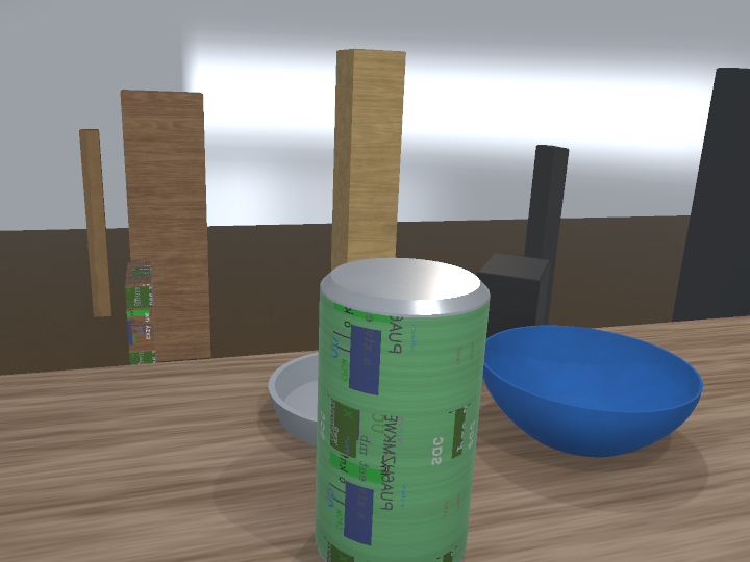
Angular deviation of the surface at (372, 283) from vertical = 90°
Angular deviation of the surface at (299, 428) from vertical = 18°
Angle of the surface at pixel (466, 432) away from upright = 0°
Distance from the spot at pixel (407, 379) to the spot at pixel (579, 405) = 22.7 centimeters
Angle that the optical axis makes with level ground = 17°
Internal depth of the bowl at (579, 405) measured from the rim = 3.9 centimeters
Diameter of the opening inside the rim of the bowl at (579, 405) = 12.1 centimeters
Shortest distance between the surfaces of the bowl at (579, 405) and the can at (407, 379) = 6.6 centimeters
